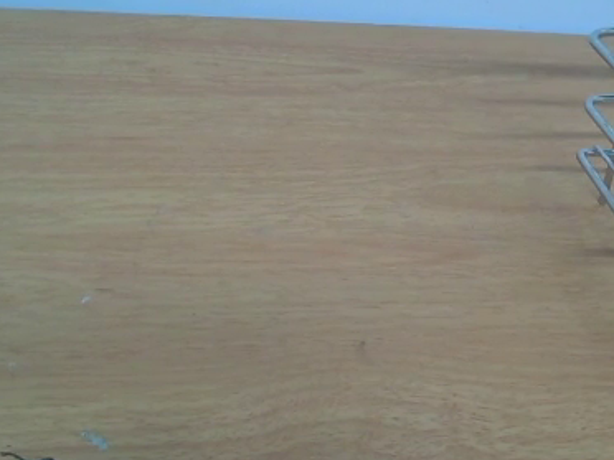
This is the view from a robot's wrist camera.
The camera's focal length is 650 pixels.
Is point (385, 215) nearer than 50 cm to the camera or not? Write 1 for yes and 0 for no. 1
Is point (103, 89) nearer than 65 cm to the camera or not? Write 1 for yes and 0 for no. 1
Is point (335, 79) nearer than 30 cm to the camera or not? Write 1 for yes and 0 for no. 0
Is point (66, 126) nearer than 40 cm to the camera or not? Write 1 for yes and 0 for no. 1
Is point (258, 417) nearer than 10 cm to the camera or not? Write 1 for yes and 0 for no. 0
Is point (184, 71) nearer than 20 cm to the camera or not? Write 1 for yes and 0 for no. 0
